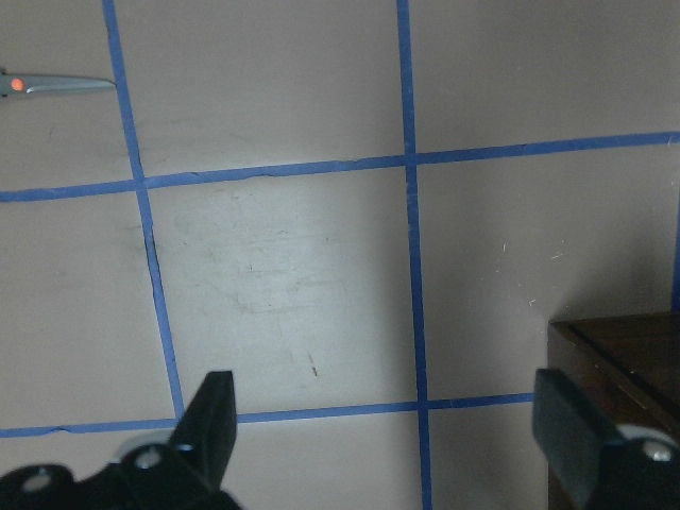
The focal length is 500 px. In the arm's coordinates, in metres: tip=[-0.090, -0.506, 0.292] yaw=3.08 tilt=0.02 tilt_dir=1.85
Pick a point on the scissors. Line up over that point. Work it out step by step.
Scissors: at (13, 84)
Going straight down, the gripper lands at: (367, 224)
Gap right in the image ≈ -0.295 m
Gap up in the image ≈ 0.124 m
Image right, in the arm's axes = (cos(yaw), sin(yaw)) = (cos(3.08), sin(3.08)) = (-0.998, 0.062)
Image up, in the arm's axes = (-sin(yaw), cos(yaw)) = (-0.062, -0.998)
Move = gap right · image right + gap up · image up = -0.295 · (-0.998, 0.062) + 0.124 · (-0.062, -0.998) = (0.287, -0.142) m
New position = tip + move = (-0.090, -0.506) + (0.287, -0.142) = (0.197, -0.648) m
Distance to move = √(0.287² + (-0.142)²) = 0.320 m
Lined up to begin with (within 0.02 m)? 0.320 ≥ 0.02, so no
